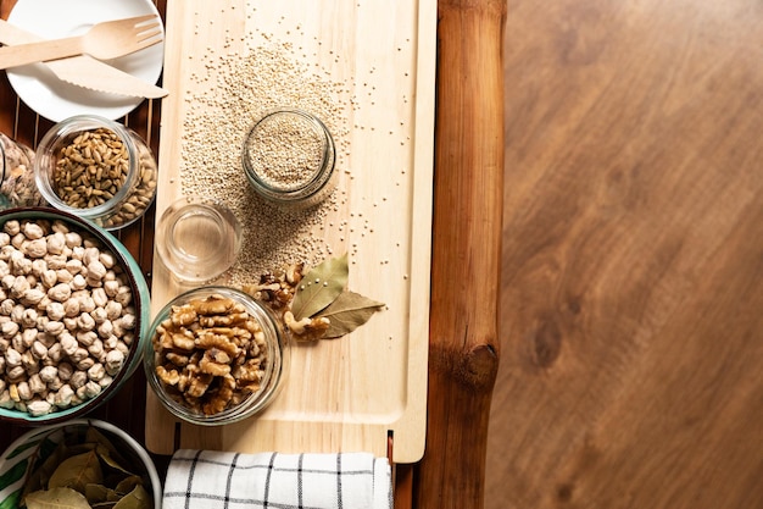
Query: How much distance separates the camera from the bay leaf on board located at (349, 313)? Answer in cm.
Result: 89 centimetres.
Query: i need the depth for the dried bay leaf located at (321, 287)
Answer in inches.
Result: Somewhere near 35 inches.
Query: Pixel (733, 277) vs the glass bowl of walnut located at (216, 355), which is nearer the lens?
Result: That would be the glass bowl of walnut located at (216, 355).
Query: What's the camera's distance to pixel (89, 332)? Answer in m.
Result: Pixel (89, 332) sits about 0.82 metres away.
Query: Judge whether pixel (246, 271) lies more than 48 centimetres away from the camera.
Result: Yes
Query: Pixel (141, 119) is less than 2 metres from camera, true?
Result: Yes
